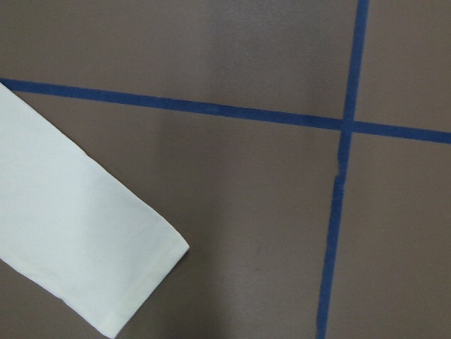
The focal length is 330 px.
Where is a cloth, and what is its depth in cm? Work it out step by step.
Position in the image: (79, 234)
Edges: (11, 266), (97, 163)
Size in the image = √((97 - 11)² + (266 - 163)²) = 134 px
Real size ≈ 12.7 cm
Depth = focal length × real size / size in the image = 330 × 12.7 / 134 = 31.3 cm
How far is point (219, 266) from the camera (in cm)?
29.9
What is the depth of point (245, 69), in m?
0.291
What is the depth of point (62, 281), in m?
0.302
